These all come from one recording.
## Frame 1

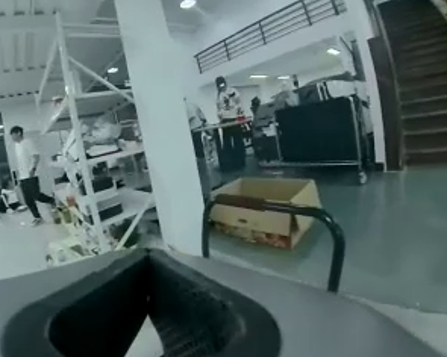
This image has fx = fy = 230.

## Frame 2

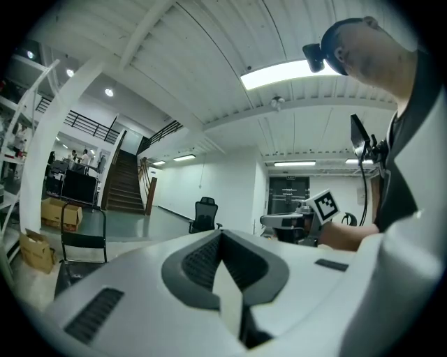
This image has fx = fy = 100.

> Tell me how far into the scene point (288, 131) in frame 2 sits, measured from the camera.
6.9 ft
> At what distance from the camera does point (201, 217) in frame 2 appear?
7.2 ft
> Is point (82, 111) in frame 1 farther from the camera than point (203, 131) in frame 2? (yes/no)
no
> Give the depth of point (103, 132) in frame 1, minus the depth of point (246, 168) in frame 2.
-5.1 ft
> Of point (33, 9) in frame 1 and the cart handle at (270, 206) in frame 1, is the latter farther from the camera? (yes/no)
no
